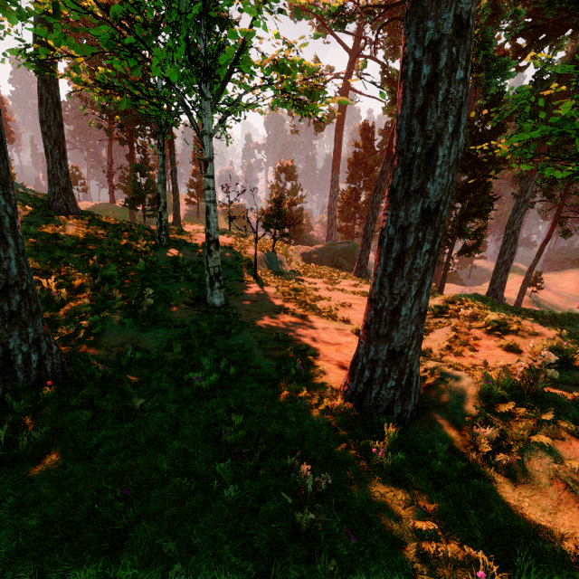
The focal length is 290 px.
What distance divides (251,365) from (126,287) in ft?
17.6

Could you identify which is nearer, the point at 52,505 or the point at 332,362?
the point at 52,505

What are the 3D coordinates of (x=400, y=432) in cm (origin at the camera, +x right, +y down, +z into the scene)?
(176, 227, 459)

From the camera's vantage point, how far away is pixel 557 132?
18.6 feet

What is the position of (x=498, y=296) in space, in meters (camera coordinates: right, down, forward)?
(15.49, 0.50, 21.50)

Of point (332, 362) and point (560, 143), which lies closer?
point (332, 362)

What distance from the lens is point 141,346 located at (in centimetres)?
666

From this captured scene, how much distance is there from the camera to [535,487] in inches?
148

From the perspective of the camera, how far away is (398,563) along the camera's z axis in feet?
9.37

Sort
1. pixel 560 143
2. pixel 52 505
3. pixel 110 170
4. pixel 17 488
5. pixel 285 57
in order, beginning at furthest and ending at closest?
pixel 110 170 > pixel 560 143 > pixel 285 57 > pixel 17 488 > pixel 52 505

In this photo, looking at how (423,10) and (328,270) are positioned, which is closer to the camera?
(423,10)

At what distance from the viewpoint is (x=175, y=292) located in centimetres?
982

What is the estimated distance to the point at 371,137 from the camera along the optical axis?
4250 centimetres

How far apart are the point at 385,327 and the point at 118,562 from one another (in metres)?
4.12

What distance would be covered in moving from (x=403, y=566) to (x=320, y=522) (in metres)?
0.89

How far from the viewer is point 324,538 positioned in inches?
123

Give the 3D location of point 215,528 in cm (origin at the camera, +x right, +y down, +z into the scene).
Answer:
(-79, 258, 312)

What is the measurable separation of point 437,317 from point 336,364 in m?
5.26

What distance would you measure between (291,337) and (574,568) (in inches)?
221

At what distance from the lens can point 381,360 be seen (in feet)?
15.2

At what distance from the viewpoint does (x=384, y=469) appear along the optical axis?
3.85 metres

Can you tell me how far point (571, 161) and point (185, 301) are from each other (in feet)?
104

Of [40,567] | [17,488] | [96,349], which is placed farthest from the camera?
[96,349]
